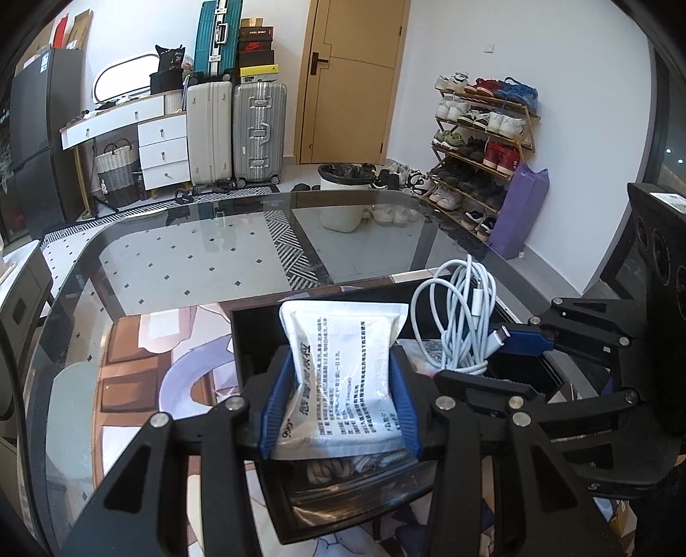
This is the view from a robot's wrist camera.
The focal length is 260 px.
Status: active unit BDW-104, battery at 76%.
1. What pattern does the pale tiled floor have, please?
Small dark dots or diamonds
2. The point @ (129, 377) — depth? Tell me briefly.
Somewhere near 0.153 m.
3. Give me the depth of the white printed sachet @ (343, 377). Tell me briefly.
Maybe 0.116 m.
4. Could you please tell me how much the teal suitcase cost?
I'm afraid the photo can't tell me its price.
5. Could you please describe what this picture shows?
A black robotic gripper holds a packet over a black container on a glass table, with suitcases, a door and a rack of shoes in the room behind.
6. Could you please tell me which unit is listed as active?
The active unit is BDW-104.
